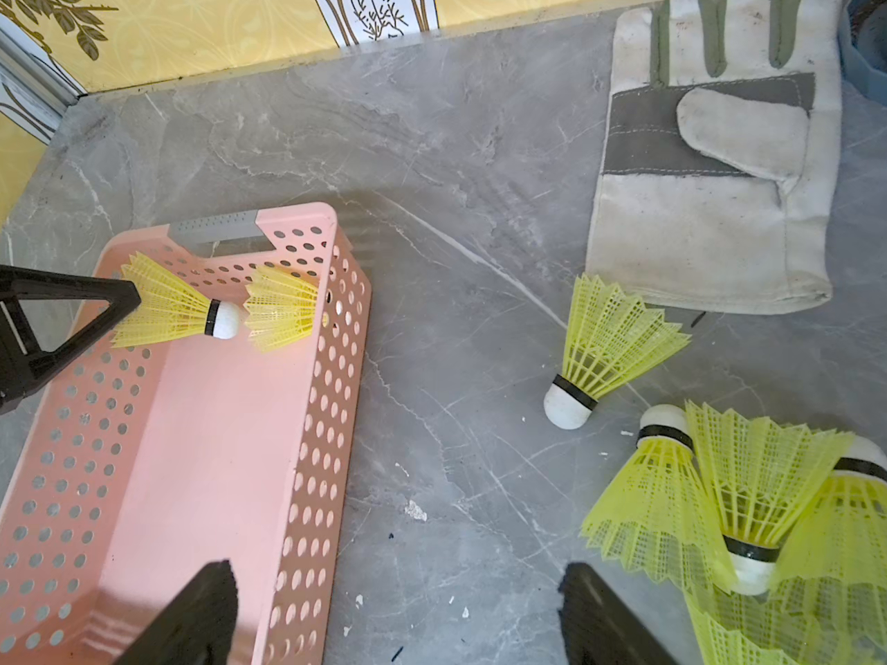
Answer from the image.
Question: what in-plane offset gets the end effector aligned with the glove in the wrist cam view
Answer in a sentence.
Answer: The end effector points straight at the glove after shifting 22.8 cm to the right and 6.3 cm up.

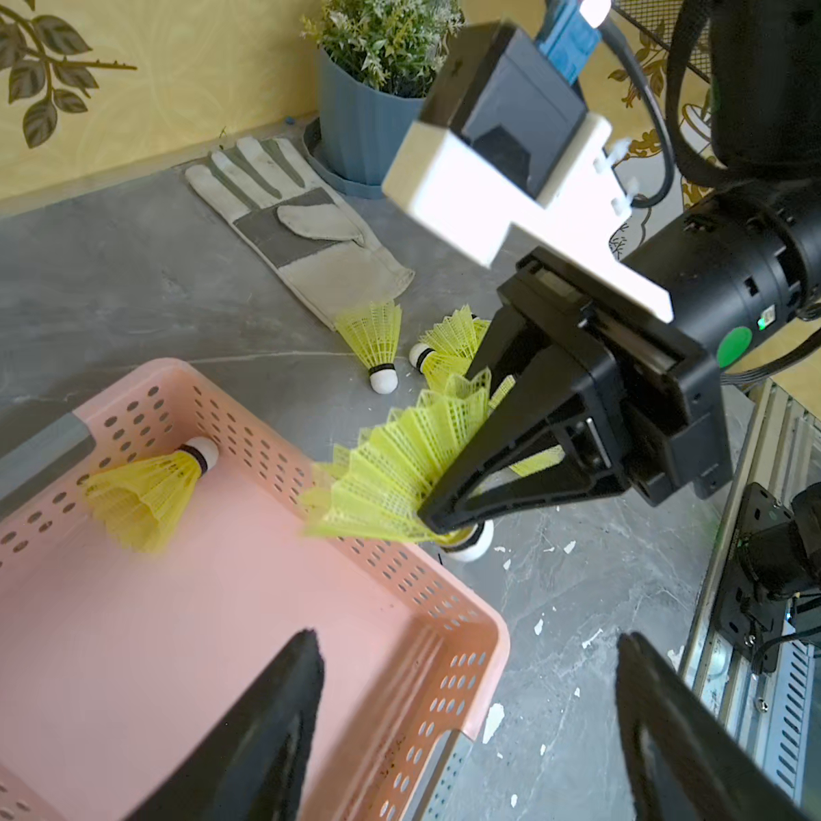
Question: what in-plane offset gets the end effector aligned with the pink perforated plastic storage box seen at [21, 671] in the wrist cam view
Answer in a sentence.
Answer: The end effector points straight at the pink perforated plastic storage box after shifting 25.8 cm to the left and 16.8 cm down.

